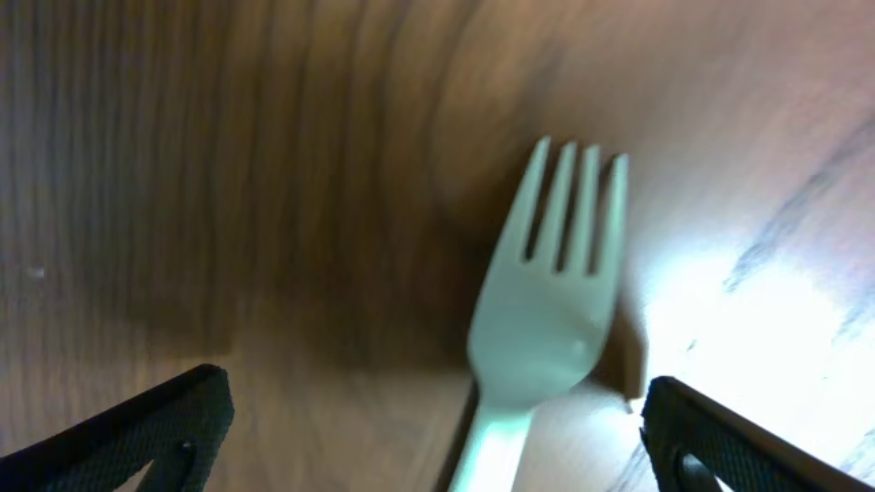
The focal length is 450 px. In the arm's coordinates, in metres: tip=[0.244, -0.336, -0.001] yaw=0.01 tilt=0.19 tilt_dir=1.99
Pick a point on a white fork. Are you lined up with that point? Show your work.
White fork: at (544, 308)
Where the gripper would land: (435, 384)
Gap right in the picture ≈ 0.021 m
Gap up in the picture ≈ 0.025 m
Picture right, in the arm's axes = (cos(yaw), sin(yaw)) = (cos(0.01), sin(0.01)) = (1.000, 0.010)
Picture up, in the arm's axes = (-sin(yaw), cos(yaw)) = (-0.010, 1.000)
Move = gap right × picture right + gap up × picture up = 0.021 × (1.000, 0.010) + 0.025 × (-0.010, 1.000) = (0.021, 0.025) m
New position = tip + move = (0.244, -0.336) + (0.021, 0.025) = (0.265, -0.311) m
Length of the move = √(0.021² + 0.025²) = 0.033 m
Lined up (within 0.02 m)? 0.033 ≥ 0.02, so no
